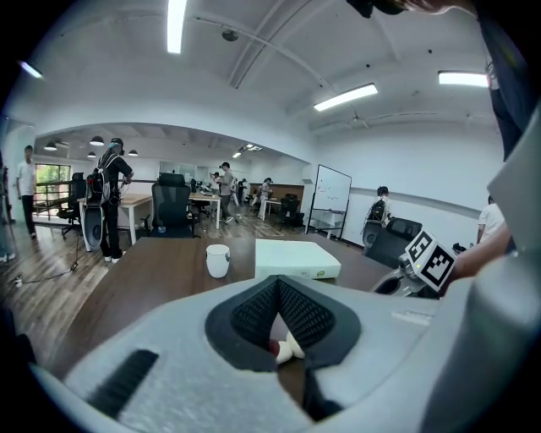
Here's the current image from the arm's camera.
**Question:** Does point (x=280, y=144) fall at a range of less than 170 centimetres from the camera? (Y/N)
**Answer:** N

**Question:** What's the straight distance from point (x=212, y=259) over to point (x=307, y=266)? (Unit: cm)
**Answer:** 31

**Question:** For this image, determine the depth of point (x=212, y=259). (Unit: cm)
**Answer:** 35

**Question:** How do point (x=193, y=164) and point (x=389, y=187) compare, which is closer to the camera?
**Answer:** point (x=389, y=187)

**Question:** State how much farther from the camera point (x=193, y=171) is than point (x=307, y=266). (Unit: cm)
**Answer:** 403

